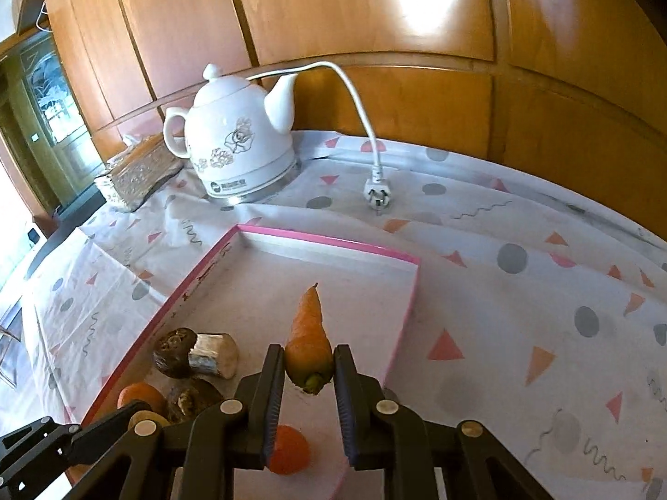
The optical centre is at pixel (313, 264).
1. Where would the carrot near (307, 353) be in the camera's coordinate system (x right, y down, z forward)? Give x, y, z in mm.
[0, 31, 111]
2. Give the white flowered kettle's coordinates in the camera frame, in mm, with axes x right, y down, z forward.
[-88, -166, 313]
